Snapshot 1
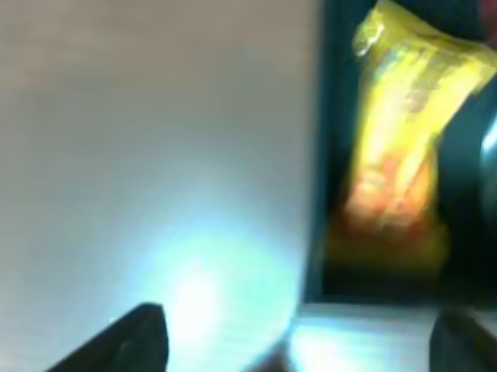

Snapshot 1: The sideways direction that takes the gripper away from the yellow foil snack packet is left.
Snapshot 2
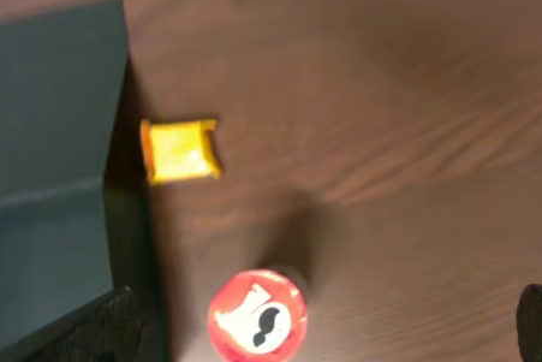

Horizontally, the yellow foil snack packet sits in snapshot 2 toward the left.
